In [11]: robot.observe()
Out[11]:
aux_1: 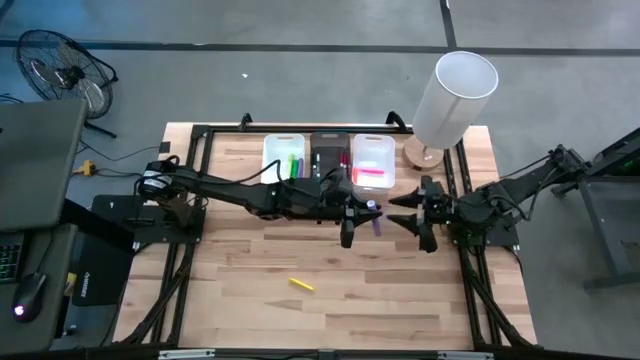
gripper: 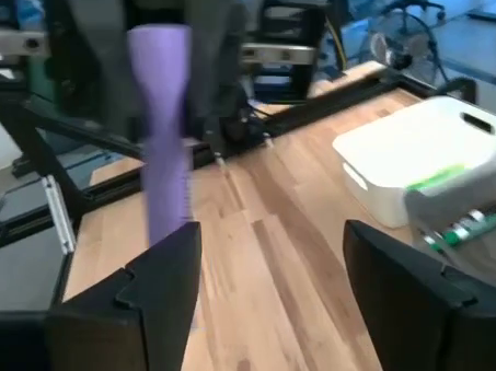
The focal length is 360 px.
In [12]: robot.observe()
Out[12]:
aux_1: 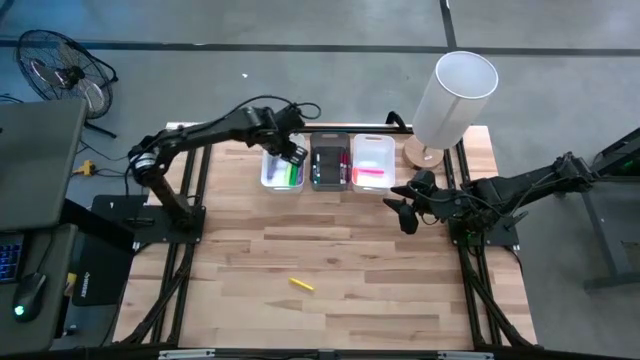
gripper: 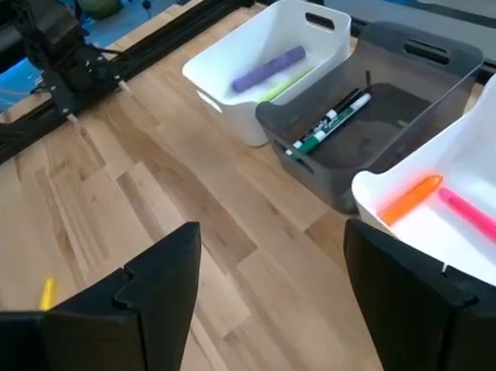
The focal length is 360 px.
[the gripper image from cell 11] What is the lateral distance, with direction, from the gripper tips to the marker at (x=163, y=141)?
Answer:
Left by 37 mm.
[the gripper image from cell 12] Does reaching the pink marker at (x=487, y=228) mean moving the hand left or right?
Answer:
Right.
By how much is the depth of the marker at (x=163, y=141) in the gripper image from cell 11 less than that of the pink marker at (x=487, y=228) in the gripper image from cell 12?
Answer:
179 mm.
